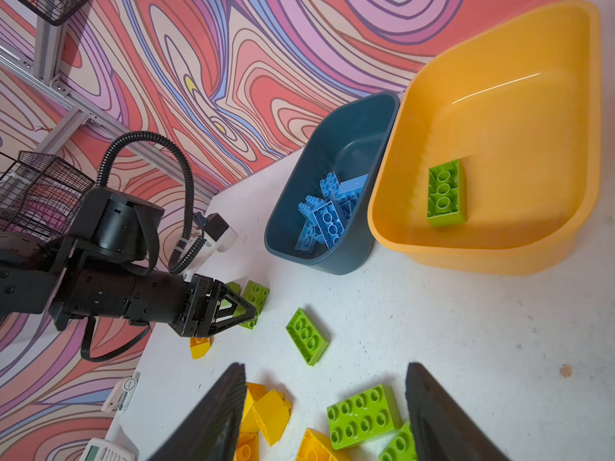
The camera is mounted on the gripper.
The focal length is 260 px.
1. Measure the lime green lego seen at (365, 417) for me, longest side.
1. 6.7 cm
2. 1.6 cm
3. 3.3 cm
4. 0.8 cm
1. 6.7 cm
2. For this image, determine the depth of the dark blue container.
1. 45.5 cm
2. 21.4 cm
1. 45.5 cm
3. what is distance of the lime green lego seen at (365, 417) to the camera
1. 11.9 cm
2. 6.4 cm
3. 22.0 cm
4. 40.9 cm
3. 22.0 cm
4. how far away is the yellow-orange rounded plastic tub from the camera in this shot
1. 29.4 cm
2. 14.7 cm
1. 29.4 cm
